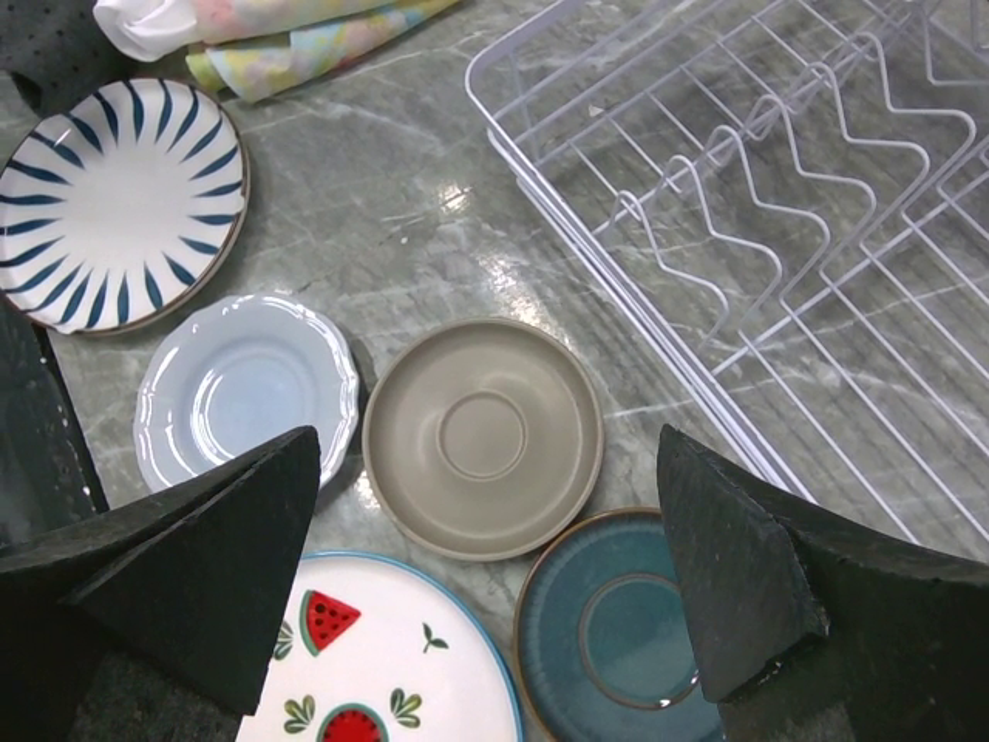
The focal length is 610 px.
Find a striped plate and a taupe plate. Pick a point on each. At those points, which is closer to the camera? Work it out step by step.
Striped plate: pixel (125, 189), depth ~ 44.4 cm
Taupe plate: pixel (486, 432), depth ~ 36.8 cm
Comparison: 36.8 < 44.4
Answer: taupe plate
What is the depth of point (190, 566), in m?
0.09
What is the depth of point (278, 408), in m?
0.39
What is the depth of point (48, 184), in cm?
45.3
